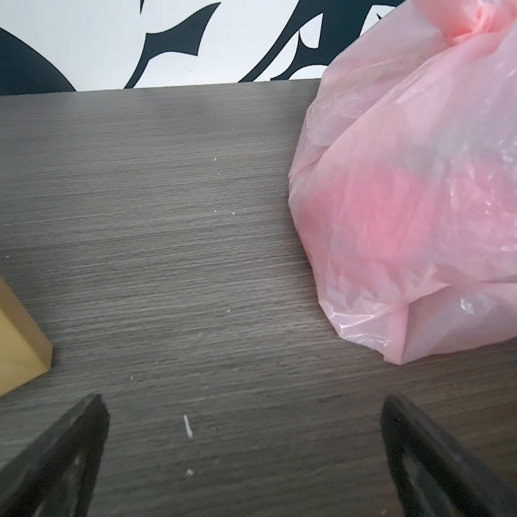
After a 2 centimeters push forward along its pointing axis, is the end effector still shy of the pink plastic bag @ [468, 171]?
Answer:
yes
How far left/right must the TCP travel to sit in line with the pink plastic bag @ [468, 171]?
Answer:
0.086 meters to the right
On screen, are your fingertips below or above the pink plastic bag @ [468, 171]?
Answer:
below
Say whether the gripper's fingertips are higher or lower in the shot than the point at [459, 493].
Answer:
higher
